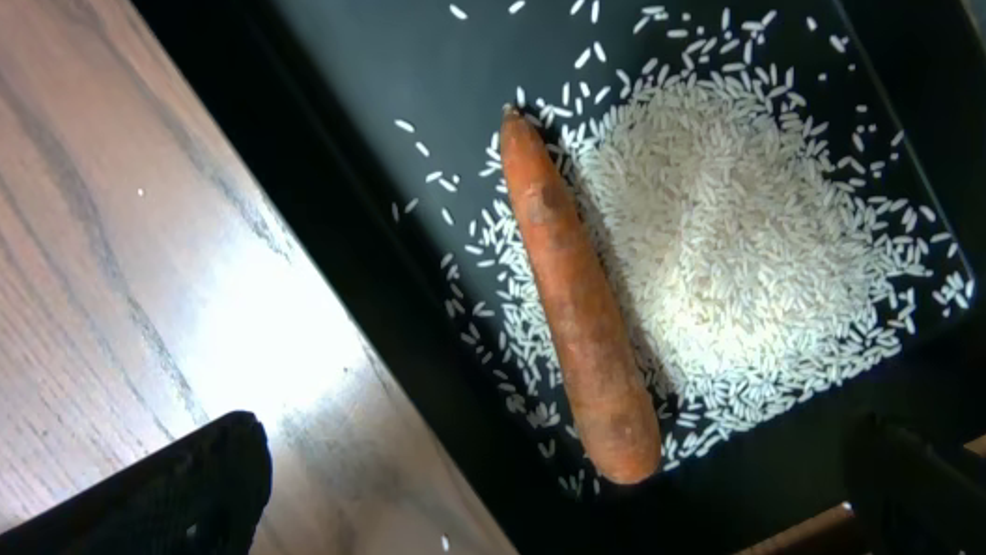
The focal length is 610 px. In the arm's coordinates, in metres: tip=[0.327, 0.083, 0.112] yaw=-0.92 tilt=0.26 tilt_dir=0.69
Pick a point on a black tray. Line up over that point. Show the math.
Black tray: pixel (307, 75)
Where the gripper would land: (550, 270)
Gap right in the picture ≈ -0.084 m
Gap up in the picture ≈ 0.061 m
Picture right, in the arm's axes = (cos(yaw), sin(yaw)) = (cos(-0.92), sin(-0.92)) = (0.606, -0.796)
Picture up, in the arm's axes = (-sin(yaw), cos(yaw)) = (0.796, 0.606)
Move = gap right × picture right + gap up × picture up = -0.084 × (0.606, -0.796) + 0.061 × (0.796, 0.606) = (-0.002, 0.104) m
Goal = tip + move = (0.327, 0.083) + (-0.002, 0.104) = (0.325, 0.187) m
Distance to move = √((-0.002)² + 0.104²) = 0.104 m
Lined up before the move (within 0.02 m)? 0.104 ≥ 0.02, so no
